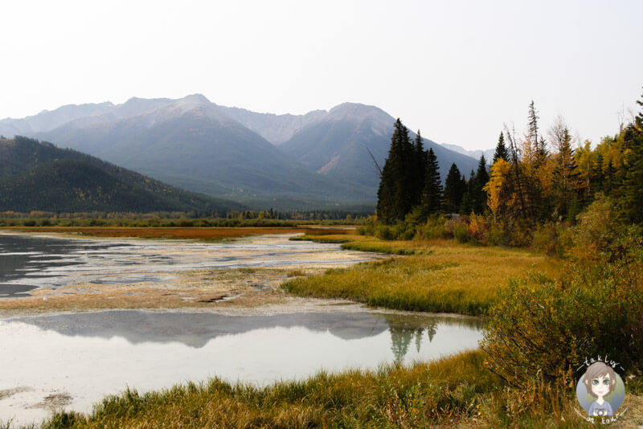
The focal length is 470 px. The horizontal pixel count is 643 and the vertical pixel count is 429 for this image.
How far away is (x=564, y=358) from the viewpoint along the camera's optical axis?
9180 millimetres

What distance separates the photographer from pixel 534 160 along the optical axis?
6281 centimetres

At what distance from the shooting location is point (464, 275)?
2764cm

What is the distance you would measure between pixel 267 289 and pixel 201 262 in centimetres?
1746

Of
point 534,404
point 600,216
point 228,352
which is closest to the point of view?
point 534,404

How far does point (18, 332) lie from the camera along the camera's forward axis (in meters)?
16.7

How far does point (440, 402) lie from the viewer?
30.6 ft

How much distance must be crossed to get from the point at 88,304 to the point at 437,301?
1613cm

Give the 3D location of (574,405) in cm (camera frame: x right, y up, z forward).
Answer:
(381, -288, 710)

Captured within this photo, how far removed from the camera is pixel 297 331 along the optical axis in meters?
17.5

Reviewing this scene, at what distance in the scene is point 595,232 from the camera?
85.6ft

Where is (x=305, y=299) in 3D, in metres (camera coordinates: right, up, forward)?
(-0.80, -4.31, 23.92)

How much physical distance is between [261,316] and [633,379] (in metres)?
14.0

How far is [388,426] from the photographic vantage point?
277 inches

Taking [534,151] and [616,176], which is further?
[534,151]

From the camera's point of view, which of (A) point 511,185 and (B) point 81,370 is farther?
(A) point 511,185

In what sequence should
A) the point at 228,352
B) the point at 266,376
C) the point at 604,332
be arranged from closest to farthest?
the point at 604,332, the point at 266,376, the point at 228,352

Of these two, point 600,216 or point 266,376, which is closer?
point 266,376

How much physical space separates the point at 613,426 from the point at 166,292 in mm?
22593

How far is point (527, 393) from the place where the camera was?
25.8 ft

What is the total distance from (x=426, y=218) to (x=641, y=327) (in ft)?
193

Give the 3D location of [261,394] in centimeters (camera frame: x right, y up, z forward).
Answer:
(-129, -386, 1012)

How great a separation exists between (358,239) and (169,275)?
153ft
